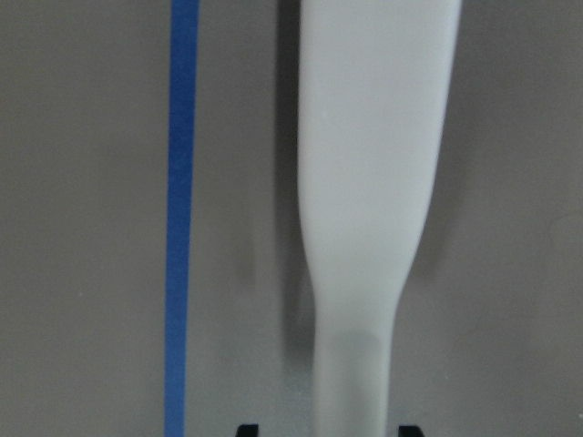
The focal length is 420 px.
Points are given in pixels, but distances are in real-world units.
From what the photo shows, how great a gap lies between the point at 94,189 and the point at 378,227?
0.382ft

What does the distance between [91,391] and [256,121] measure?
156 millimetres

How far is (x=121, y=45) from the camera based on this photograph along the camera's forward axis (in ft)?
0.51

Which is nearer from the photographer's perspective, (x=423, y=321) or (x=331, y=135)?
(x=331, y=135)

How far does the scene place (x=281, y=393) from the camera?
0.20 meters

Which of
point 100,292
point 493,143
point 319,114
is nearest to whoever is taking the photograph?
point 319,114

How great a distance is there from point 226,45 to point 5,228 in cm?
12.4

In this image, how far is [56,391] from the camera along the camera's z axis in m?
0.21

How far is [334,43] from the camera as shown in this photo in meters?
0.13

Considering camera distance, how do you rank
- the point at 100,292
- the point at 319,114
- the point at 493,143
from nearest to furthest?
1. the point at 319,114
2. the point at 493,143
3. the point at 100,292

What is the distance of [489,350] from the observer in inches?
7.64

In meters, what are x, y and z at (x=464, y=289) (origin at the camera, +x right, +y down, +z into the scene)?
(0.075, 0.031, 0.184)

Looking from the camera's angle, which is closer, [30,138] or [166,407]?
[30,138]

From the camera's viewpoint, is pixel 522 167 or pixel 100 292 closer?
pixel 522 167

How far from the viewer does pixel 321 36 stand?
0.13 metres

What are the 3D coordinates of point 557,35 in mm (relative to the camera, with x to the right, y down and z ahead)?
(95, -66, 151)

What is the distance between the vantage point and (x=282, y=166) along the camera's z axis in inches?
6.66

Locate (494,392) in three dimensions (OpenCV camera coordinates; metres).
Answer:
(0.097, 0.084, 0.201)

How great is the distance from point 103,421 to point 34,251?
94mm

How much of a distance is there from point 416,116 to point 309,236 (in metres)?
0.05

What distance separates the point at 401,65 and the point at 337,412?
0.13 meters

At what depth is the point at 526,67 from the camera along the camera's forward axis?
0.507 ft

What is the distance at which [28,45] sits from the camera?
157 mm
